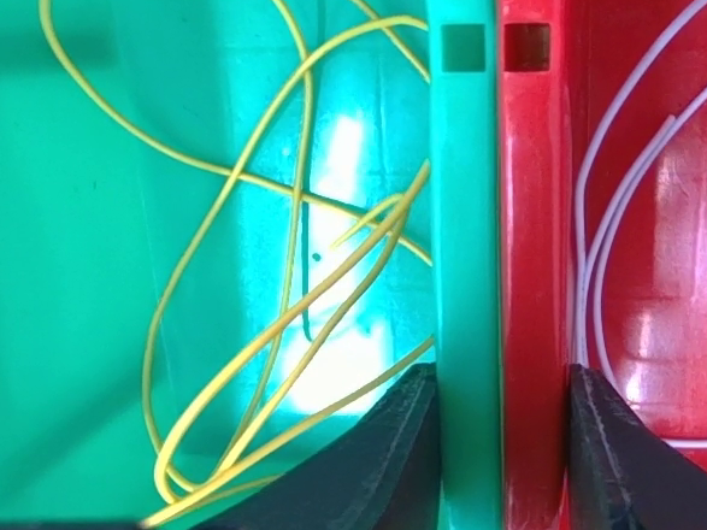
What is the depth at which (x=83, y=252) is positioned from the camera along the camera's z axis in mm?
201

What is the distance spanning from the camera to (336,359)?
0.731 feet

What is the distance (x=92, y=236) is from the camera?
8.01 inches

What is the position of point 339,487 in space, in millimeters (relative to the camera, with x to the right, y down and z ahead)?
(-1, 24, 86)

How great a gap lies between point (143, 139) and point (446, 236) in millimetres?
121

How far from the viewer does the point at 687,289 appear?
0.19 meters

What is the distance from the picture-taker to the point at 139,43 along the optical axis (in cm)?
21.0

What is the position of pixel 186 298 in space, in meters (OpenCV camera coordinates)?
(-0.045, 0.009, 0.230)

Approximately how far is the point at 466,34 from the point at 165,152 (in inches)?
4.87

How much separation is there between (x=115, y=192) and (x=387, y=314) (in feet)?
0.25

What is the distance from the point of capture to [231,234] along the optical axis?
222 millimetres

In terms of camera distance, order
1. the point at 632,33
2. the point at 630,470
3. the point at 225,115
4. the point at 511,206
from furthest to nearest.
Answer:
1. the point at 225,115
2. the point at 632,33
3. the point at 511,206
4. the point at 630,470

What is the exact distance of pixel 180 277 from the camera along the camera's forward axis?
0.23 m

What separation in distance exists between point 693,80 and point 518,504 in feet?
0.35

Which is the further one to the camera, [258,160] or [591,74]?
[258,160]

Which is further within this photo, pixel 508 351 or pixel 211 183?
pixel 211 183

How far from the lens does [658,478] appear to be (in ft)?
0.27

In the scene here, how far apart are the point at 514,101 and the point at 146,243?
138mm

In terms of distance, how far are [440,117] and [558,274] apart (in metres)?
0.03

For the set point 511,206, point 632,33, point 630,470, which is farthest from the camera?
point 632,33

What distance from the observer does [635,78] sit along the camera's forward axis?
176 mm

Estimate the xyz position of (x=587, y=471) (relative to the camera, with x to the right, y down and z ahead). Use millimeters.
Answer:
(29, 26, 92)
